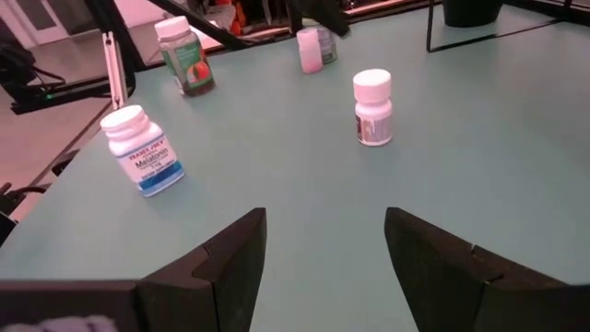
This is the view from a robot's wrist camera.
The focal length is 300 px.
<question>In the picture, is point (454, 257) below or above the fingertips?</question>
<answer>Below.</answer>
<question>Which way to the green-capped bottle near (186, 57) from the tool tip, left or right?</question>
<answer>Left.</answer>
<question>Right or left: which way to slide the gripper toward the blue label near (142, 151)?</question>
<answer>Left.</answer>
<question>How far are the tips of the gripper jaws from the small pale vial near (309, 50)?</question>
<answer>40 cm.</answer>
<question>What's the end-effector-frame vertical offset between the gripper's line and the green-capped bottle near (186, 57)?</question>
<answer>Up 5 cm.</answer>
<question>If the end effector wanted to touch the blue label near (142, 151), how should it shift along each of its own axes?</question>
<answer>Left 16 cm, down 3 cm, forward 18 cm.</answer>
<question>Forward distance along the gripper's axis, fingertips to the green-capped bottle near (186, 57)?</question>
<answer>40 cm.</answer>
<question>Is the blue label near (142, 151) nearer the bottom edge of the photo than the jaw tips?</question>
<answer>No.</answer>
